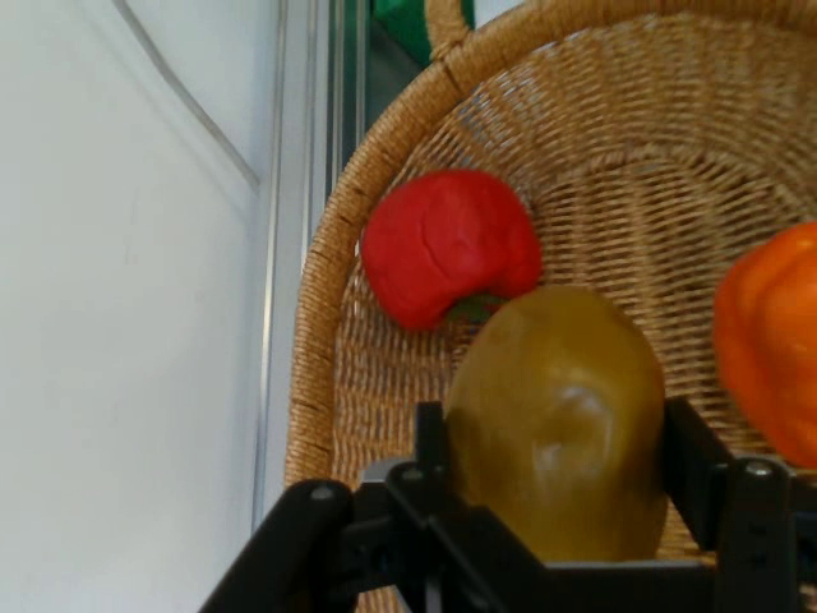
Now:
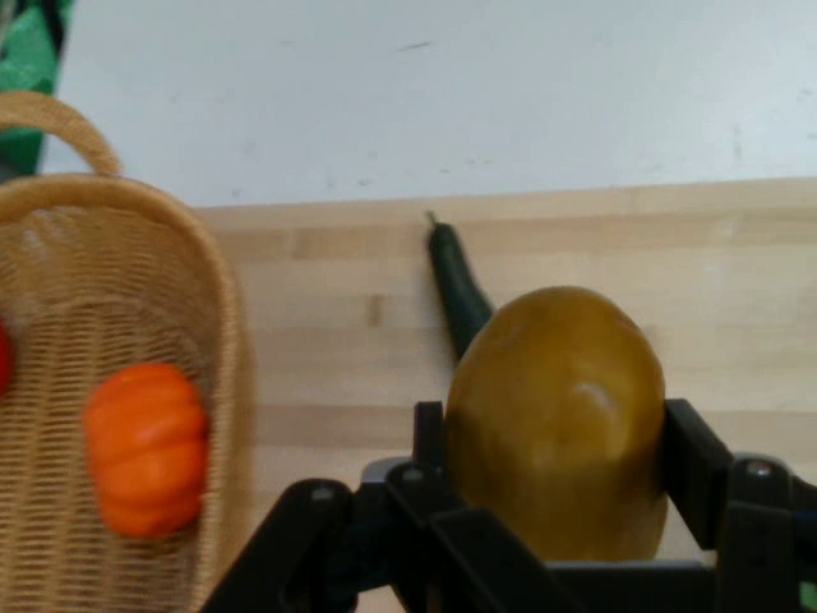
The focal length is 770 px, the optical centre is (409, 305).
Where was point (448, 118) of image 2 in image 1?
out of view
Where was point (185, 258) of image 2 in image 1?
[782, 66]
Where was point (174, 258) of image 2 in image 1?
[752, 72]
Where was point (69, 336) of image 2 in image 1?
[595, 209]
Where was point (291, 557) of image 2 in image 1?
on the gripper
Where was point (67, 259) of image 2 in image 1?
[575, 110]
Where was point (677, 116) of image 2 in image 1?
out of view
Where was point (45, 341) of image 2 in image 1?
[564, 220]
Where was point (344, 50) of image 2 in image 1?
out of view
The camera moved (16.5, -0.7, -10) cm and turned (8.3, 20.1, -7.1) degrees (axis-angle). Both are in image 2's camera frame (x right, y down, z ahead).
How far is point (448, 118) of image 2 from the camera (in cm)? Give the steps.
Match in image 1: out of view, so can't triangulate
Depth by eye: about 52.8 cm
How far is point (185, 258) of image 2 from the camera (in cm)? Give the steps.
Match in image 1: (782, 66)
Lens distortion: small
Without the rotation = (782, 66) rotated by (-8.3, -20.1, 7.1) degrees = (497, 228)
Disparity in x = 497 - 185 = 312 px
Pixels from centre = 497 - 409 = 88 px
Depth = (focal length * move right - pixels from centre * move ahead) / disparity = (770 * 16.5 - 88 * (-10)) / 312 = (12705 - (-880)) / 312 = 13585 / 312 = 43.5 cm
